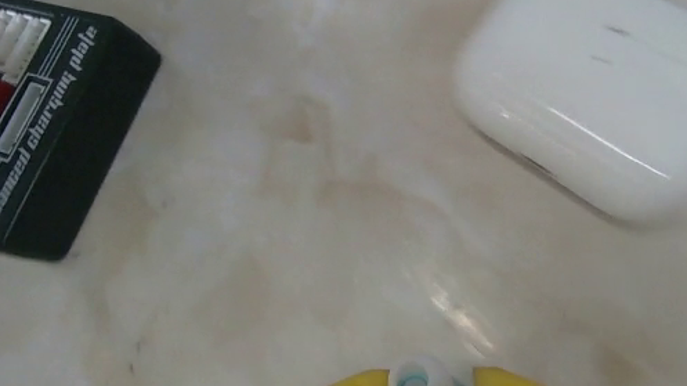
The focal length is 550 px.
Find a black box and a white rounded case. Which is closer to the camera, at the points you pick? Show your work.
Black box: pixel (46, 123), depth: about 14.0 cm
White rounded case: pixel (608, 87), depth: about 10.8 cm
Comparison: 10.8 < 14.0
Closer to the camera: white rounded case
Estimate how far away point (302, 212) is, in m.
0.136
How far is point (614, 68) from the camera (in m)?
0.108
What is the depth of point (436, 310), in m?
0.122
